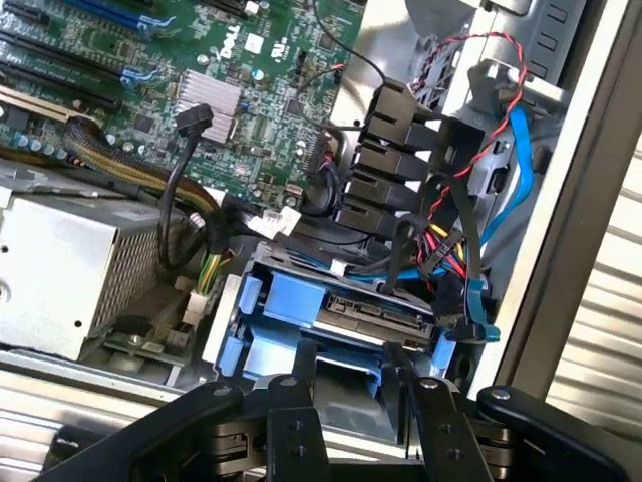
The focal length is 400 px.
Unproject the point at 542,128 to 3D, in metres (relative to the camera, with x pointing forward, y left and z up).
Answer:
(0.219, -0.124, 0.065)

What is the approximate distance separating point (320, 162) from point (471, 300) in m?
0.196

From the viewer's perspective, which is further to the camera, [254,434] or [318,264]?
[318,264]

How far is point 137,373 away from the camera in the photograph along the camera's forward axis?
0.616 ft

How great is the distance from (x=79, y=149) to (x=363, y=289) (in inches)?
7.04

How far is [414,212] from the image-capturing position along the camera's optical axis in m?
0.254

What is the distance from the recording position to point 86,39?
29.4 centimetres

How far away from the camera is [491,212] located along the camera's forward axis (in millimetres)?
248

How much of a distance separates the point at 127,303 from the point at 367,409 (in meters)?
0.154

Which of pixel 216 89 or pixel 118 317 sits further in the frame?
pixel 216 89

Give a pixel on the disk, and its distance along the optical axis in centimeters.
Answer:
[376, 313], 20.6 centimeters

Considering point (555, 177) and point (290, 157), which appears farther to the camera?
point (290, 157)

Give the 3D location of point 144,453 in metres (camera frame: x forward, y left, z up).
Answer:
(0.078, 0.035, -0.042)

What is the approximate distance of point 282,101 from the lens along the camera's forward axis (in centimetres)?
32.0

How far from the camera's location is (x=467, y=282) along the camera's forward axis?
0.163 meters

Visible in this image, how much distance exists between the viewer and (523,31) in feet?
0.844

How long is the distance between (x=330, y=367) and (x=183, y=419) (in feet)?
0.571

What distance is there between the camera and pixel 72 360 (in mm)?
178
